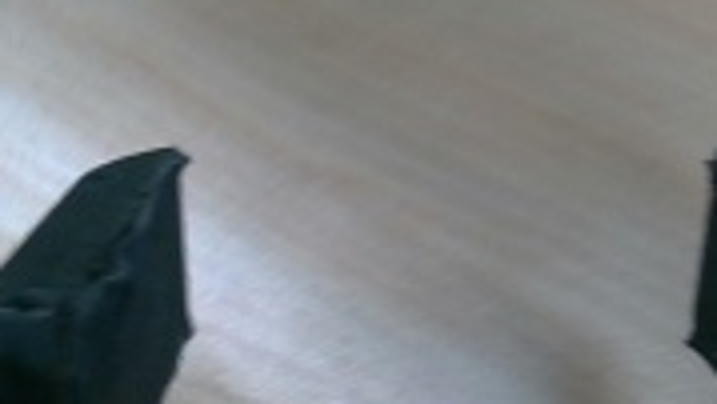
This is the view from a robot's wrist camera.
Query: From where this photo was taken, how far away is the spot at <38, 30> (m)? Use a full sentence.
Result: Measured from the camera, the spot at <38, 30> is 0.152 meters away.
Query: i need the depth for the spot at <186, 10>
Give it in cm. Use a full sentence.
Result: The spot at <186, 10> lies at roughly 15.5 centimeters from the camera.
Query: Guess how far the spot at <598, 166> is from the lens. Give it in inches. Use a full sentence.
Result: The spot at <598, 166> appears at a camera distance of 5.6 inches.
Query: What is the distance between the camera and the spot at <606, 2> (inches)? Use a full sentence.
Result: The spot at <606, 2> sits 6.3 inches from the camera.
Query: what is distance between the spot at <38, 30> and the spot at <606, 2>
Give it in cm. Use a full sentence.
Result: Going straight from the spot at <38, 30> to the spot at <606, 2> covers 10.3 centimeters.
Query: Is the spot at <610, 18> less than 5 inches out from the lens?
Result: Nope.
